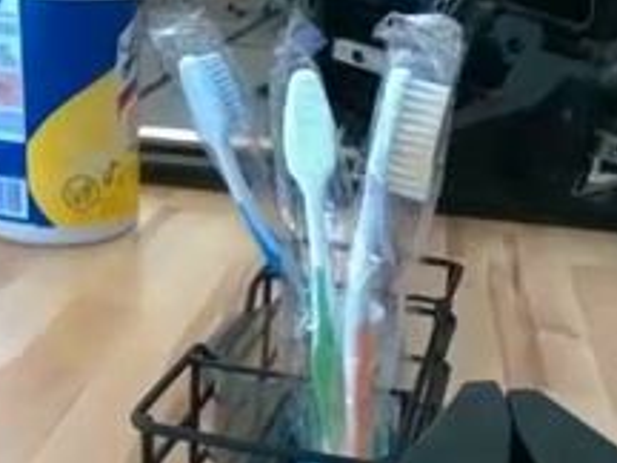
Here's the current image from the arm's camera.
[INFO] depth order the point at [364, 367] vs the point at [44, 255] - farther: The point at [44, 255]
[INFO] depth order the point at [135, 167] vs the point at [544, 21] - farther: The point at [135, 167]
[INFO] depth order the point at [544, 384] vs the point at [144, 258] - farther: The point at [144, 258]
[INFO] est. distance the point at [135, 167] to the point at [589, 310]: 32 centimeters
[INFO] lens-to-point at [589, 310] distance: 58 centimeters
